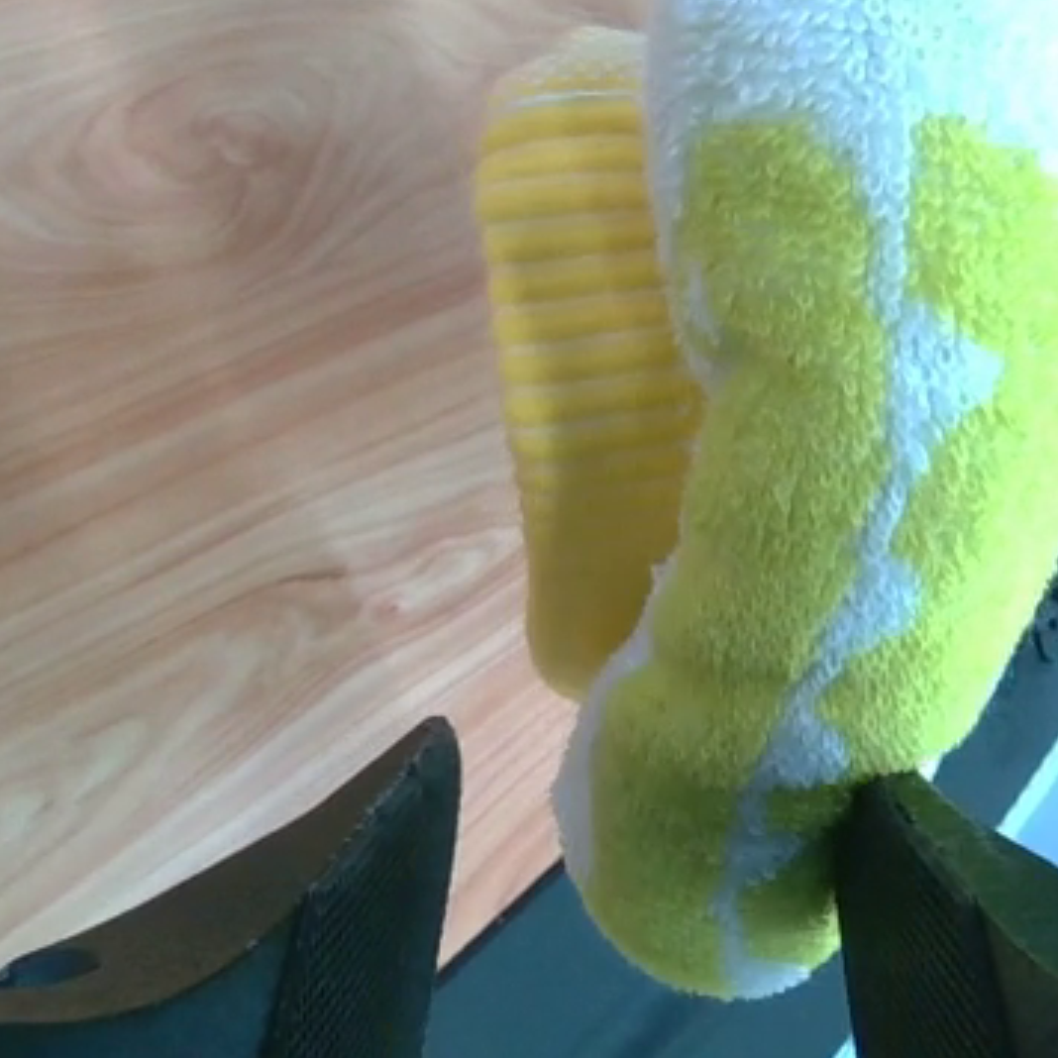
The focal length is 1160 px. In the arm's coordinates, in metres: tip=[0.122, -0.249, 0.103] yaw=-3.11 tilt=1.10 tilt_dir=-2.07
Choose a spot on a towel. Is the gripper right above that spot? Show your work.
Towel: pixel (949, 117)
Where the gripper would land: (275, 713)
Error right in the image ≈ -0.029 m (measured in the arm's xy plane; from this camera angle, the point appears right of the landing spot)
Error up in the image ≈ 0.056 m
Image right, in the arm's axes = (cos(yaw), sin(yaw)) = (cos(-3.11), sin(-3.11)) = (-1.000, -0.032)
Image up, in the arm's axes = (-sin(yaw), cos(yaw)) = (0.032, -1.000)
Move = error right * image right + error up * image up = -0.029 * (-1.000, -0.032) + 0.056 * (0.032, -1.000) = (0.031, -0.055) m
Target = tip + move = (0.122, -0.249) + (0.031, -0.055) = (0.153, -0.304) m
Distance to move = sqrt(0.031^2 + (-0.055)^2) = 0.063 m
Lined up (within 0.02 m)? 0.063 >= 0.02, so no
